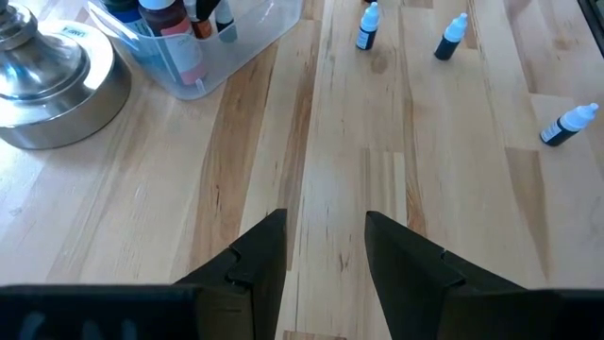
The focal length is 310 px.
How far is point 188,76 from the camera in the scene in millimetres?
271

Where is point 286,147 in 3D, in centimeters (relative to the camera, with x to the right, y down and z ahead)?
(-1.6, -2.3, 28.1)

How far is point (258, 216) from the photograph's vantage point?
251 mm

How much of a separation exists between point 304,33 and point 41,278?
0.332 m

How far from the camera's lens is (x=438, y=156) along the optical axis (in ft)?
0.925

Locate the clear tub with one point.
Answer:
[204, 58]

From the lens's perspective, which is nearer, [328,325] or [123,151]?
[328,325]

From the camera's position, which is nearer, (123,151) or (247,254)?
(247,254)

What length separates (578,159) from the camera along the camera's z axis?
28.5 centimetres

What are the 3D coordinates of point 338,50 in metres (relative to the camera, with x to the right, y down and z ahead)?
(0.038, -0.136, 0.339)

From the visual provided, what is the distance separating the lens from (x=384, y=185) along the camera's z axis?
0.875 feet

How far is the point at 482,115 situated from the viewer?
0.304 m

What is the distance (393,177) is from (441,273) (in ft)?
0.700

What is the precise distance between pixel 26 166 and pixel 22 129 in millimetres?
38

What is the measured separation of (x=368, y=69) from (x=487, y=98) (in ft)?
0.415

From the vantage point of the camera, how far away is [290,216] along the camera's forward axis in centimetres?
25.2

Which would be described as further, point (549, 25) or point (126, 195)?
point (549, 25)

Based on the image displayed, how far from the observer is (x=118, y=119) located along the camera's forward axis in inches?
11.35
